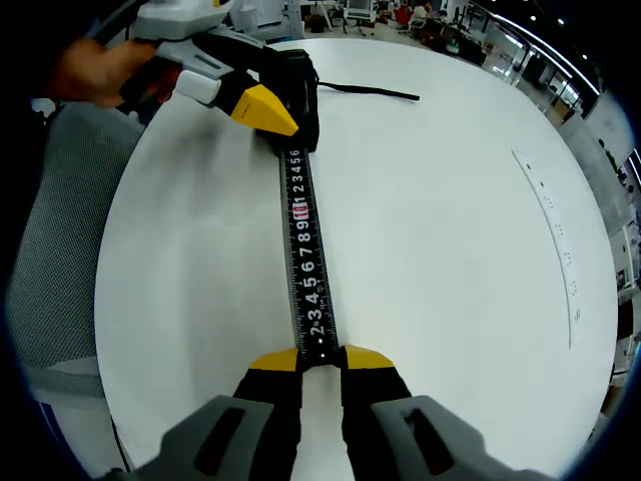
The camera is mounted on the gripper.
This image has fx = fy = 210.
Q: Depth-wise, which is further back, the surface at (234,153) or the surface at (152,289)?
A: The farther one is the surface at (234,153).
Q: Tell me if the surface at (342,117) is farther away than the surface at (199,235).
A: Yes
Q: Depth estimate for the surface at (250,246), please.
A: Somewhere near 15.0 centimeters.
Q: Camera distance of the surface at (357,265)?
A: 14.4 centimeters from the camera.
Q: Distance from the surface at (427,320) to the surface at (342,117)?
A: Approximately 21.0 centimeters.
